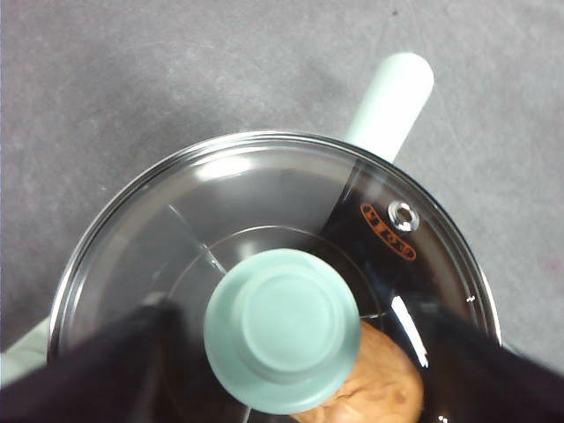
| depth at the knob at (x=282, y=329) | 10 cm |
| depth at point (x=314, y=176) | 18 cm |
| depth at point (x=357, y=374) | 15 cm |
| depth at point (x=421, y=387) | 16 cm |
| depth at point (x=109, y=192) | 31 cm |
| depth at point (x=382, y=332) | 16 cm |
